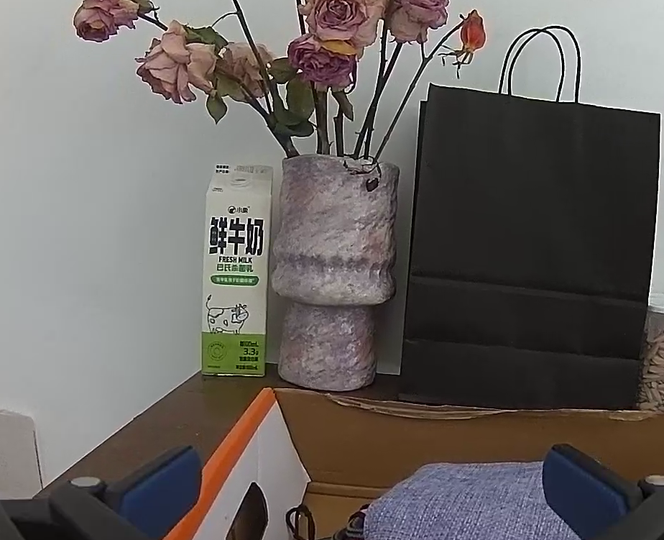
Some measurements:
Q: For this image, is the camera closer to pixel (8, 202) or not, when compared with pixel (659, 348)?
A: no
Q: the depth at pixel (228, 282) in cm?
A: approx. 57.3 cm
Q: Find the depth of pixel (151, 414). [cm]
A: approx. 45.6 cm
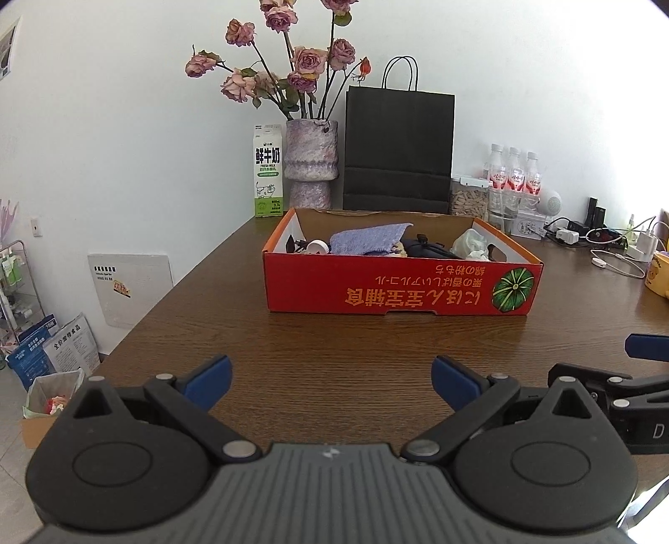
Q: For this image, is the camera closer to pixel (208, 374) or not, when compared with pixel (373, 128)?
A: yes
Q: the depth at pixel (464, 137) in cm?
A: approx. 74.4 cm
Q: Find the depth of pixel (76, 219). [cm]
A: approx. 90.2 cm
